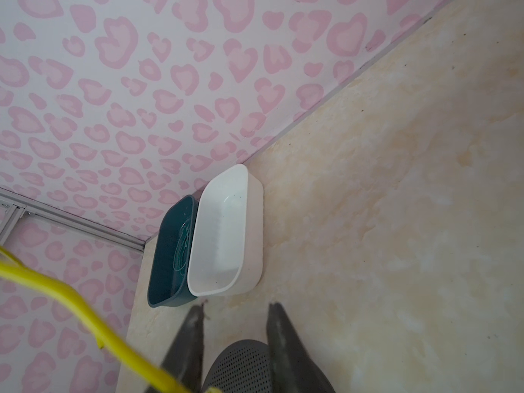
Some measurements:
How long is the white bin seen at <225, 264> at its longest point? A rough figure will do. Reply in plain English. -> Tip to tip, the white bin seen at <225, 264> measures about 25 cm.
What is the true 3D distance from the dark blue bin seen at <164, 284> to the white bin seen at <225, 264>? A rough figure will do. Reply in plain English. -> The vector from the dark blue bin seen at <164, 284> to the white bin seen at <225, 264> has a length of 20 cm.
From the camera's point of view, is the grey perforated spool seen at <240, 376> or the white bin seen at <225, 264> farther away? Reply in plain English. -> Between the white bin seen at <225, 264> and the grey perforated spool seen at <240, 376>, the greater distance from the camera belongs to the white bin.
